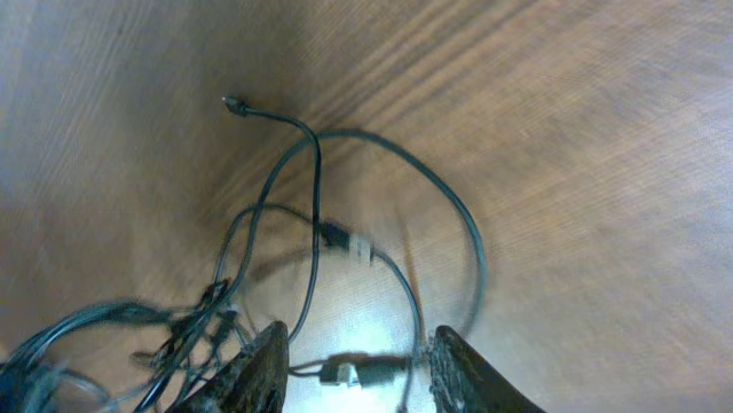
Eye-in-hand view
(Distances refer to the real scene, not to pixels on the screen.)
Next, the distance between the spot at pixel x=698, y=220 and the spot at pixel x=247, y=178.
around 244 mm
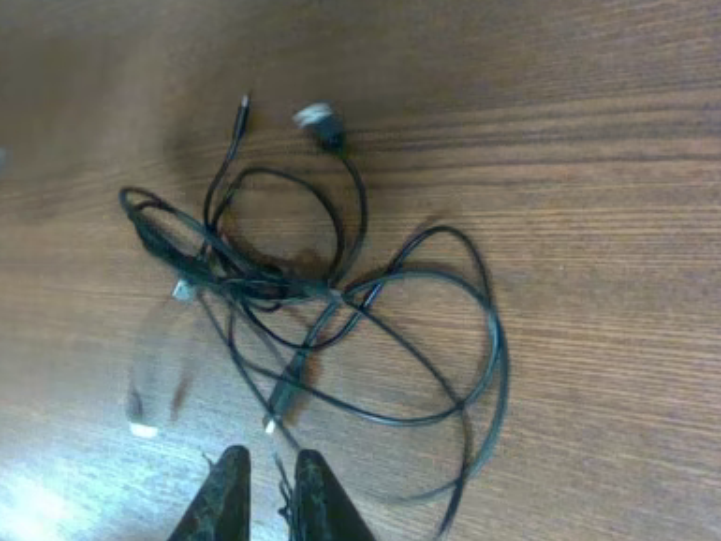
Next, the distance between the spot at pixel x=645, y=70 and the spot at pixel x=96, y=182.
around 380 mm
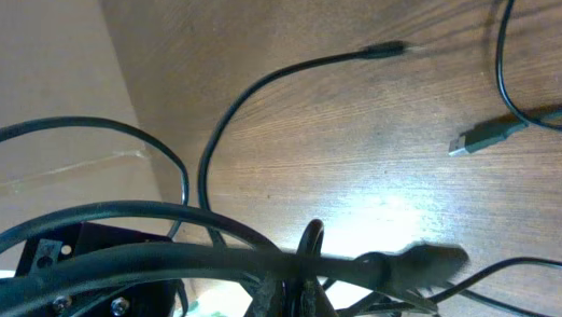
Next, the distance between the spot at pixel x=477, y=177 and the spot at pixel x=395, y=8.
around 135 mm
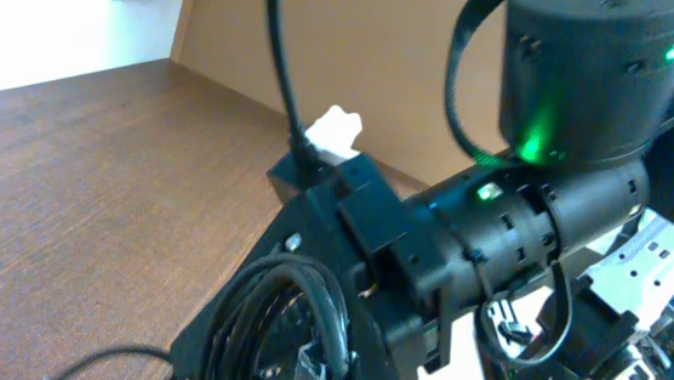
Next, the distance between the spot at pixel x=460, y=215 and the spot at pixel x=85, y=57.
around 731 mm
